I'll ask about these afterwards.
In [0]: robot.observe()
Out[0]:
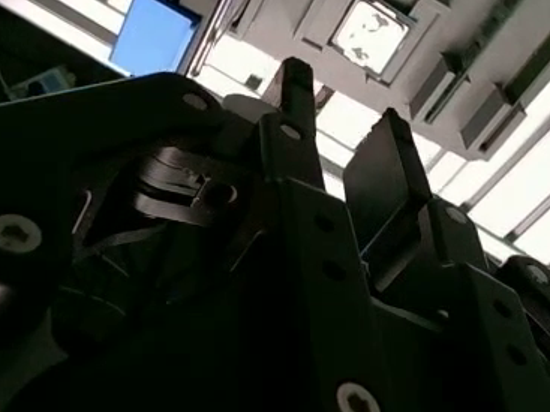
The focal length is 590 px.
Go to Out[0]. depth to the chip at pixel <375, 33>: 312 millimetres
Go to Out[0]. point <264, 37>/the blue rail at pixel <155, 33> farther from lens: point <264, 37>
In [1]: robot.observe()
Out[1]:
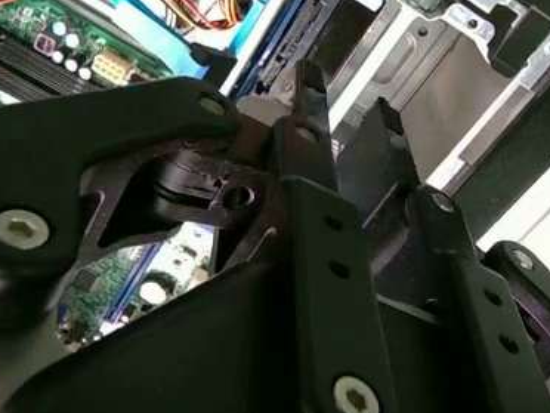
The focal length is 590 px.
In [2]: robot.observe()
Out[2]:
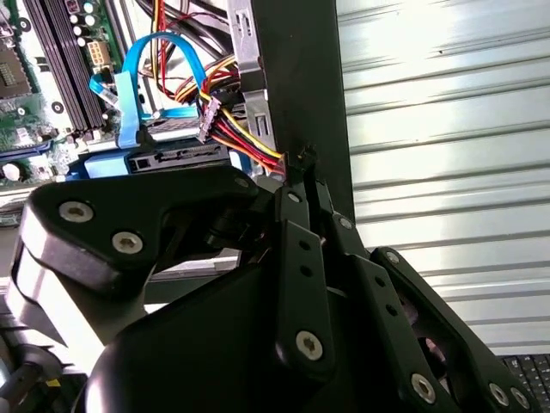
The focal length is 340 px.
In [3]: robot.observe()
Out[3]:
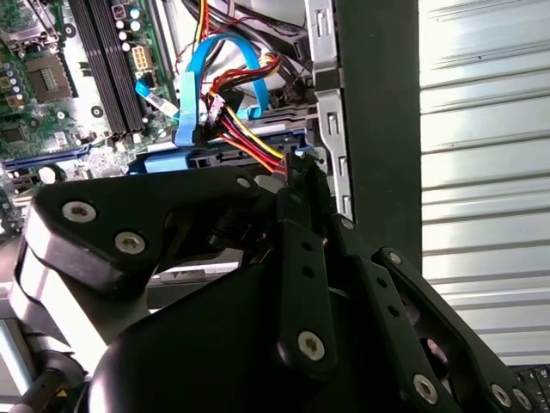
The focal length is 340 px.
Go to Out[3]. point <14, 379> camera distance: 498 millimetres
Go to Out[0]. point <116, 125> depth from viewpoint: 96 millimetres
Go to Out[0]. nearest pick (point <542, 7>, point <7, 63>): point <542, 7>
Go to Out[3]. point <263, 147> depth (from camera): 164 millimetres
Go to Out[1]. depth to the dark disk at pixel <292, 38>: 198 millimetres
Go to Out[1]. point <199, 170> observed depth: 107 millimetres
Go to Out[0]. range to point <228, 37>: 339 millimetres
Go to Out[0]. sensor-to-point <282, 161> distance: 105 millimetres
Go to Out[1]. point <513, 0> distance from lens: 165 millimetres
